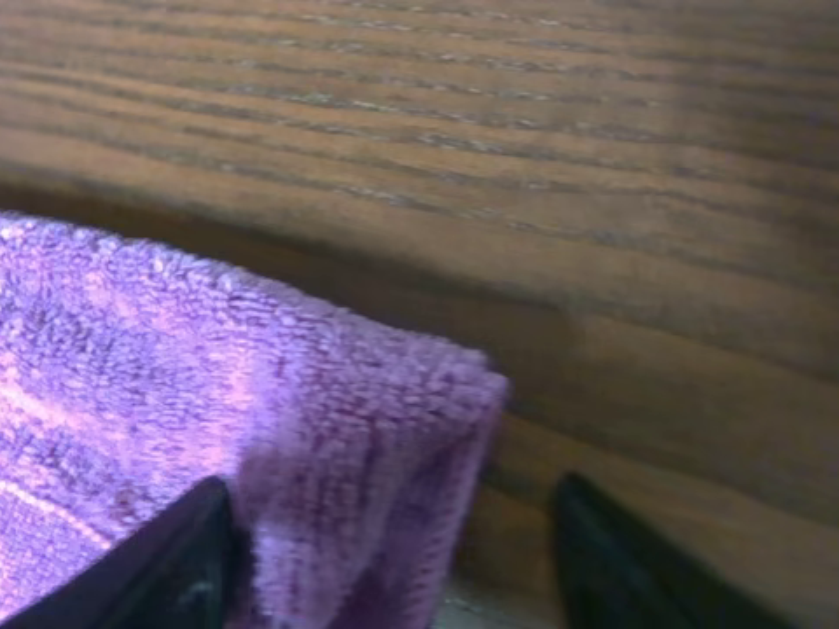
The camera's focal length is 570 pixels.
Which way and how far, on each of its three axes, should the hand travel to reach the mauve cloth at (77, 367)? Left: 0.060 m / up: 0.015 m / forward: 0.024 m
